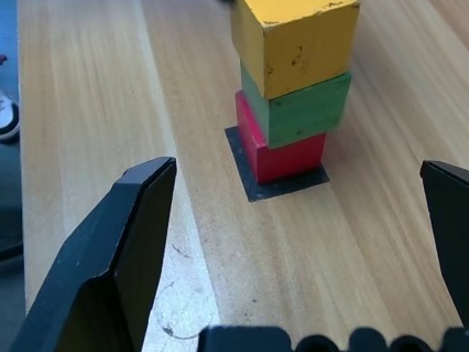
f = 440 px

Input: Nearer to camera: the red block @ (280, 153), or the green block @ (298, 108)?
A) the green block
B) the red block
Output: A
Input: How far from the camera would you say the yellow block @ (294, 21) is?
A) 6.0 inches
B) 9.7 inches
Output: A
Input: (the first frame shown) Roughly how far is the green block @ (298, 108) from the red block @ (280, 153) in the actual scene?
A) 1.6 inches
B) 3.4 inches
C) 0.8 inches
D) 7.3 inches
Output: A
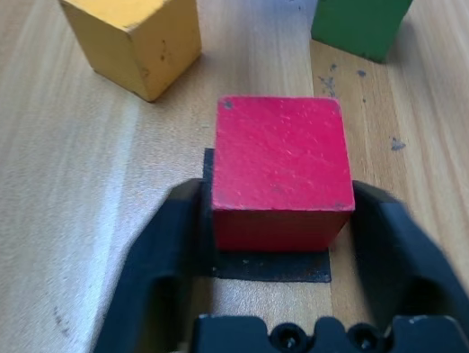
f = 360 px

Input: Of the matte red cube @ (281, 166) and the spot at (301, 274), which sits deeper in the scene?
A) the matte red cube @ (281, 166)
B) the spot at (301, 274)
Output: B
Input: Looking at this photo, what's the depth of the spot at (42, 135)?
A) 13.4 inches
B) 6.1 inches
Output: B
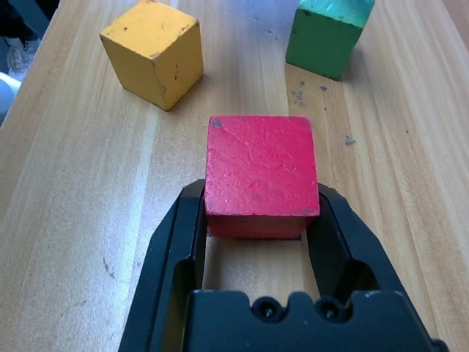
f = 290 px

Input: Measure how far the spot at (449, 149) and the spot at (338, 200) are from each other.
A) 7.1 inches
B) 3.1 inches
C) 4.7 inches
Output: C
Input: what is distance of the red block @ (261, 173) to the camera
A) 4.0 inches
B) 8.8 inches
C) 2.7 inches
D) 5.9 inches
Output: A
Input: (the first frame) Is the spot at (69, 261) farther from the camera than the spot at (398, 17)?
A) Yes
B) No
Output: B
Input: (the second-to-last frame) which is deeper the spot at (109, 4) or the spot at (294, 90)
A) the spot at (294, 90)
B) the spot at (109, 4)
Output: A
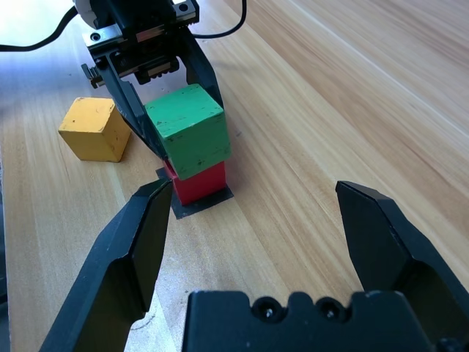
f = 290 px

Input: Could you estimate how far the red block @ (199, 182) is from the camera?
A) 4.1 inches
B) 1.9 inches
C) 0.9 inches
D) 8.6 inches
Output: D
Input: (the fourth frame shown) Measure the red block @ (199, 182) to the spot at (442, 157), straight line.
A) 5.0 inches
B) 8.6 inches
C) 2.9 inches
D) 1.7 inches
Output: B
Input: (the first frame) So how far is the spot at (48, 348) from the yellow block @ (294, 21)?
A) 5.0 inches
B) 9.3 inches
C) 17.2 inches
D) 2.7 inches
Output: A
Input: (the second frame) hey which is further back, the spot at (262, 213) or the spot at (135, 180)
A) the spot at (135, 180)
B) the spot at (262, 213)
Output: A
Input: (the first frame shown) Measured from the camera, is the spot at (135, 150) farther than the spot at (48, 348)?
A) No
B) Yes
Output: B
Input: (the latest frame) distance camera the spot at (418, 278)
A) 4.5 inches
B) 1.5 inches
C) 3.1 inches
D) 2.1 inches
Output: C
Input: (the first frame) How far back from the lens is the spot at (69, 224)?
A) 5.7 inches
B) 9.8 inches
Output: B
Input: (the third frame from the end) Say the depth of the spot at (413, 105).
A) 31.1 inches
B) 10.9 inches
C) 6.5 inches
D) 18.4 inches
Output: C
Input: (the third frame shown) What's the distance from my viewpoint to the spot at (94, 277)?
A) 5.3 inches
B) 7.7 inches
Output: A
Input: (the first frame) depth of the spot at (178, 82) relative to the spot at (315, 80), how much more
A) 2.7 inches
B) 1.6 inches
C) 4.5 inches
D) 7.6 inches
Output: C
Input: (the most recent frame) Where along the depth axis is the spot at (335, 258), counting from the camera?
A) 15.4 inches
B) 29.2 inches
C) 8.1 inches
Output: C
